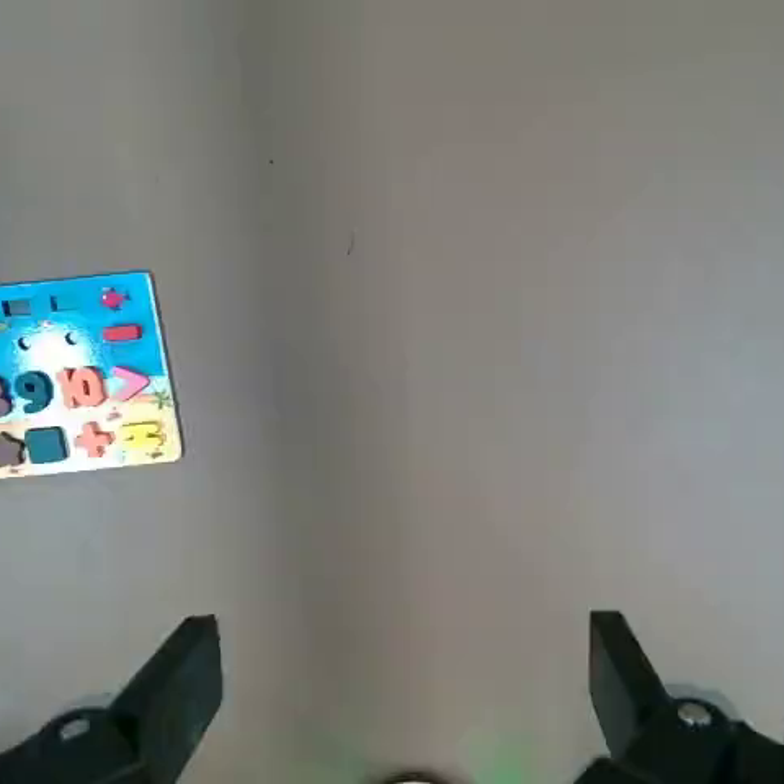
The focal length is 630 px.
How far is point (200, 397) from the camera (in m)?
0.594
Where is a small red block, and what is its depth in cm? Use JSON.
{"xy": [121, 334], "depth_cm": 57.9}
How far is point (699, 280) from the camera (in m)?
0.569
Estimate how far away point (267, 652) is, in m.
0.642
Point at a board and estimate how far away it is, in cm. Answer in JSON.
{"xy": [44, 376], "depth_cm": 58.6}
